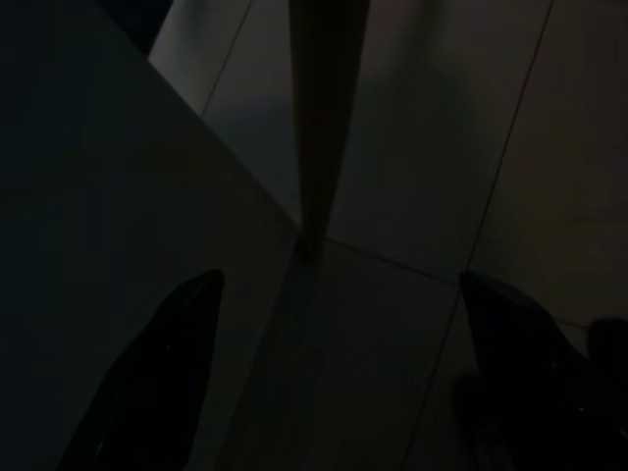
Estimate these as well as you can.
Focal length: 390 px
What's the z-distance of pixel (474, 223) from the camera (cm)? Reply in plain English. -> 67.2 cm, roughly.
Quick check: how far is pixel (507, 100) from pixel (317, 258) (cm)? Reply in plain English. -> It's about 44.8 cm.
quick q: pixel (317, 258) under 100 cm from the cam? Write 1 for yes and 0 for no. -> 1
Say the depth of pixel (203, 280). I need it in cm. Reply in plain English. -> Depth: 10.4 cm.
